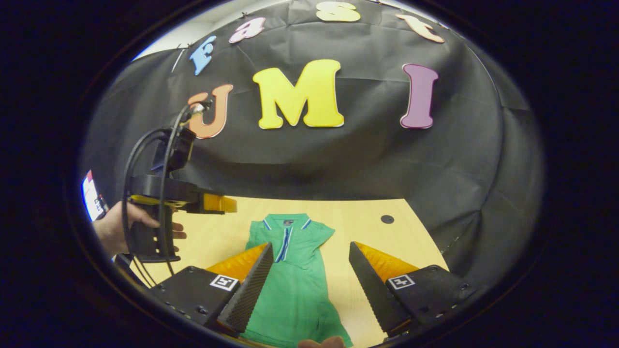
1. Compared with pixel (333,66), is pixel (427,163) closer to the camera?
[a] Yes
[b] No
b
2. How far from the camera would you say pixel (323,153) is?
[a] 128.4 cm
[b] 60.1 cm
b
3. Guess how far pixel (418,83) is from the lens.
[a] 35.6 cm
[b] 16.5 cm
a
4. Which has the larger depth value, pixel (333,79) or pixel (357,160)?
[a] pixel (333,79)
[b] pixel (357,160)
b
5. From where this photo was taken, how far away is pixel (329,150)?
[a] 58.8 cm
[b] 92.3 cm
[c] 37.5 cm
a
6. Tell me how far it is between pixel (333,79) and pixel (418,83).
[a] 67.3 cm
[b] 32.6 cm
b
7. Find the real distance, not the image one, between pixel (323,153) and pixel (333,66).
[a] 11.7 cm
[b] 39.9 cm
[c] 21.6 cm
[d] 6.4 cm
b
